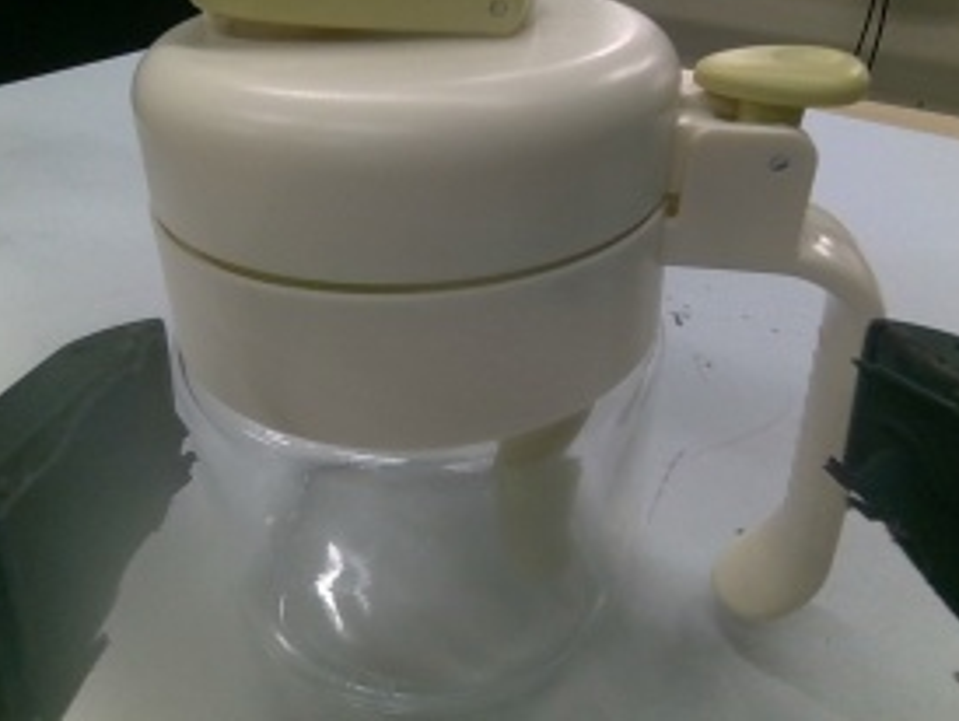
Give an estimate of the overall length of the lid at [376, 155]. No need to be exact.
7 cm.
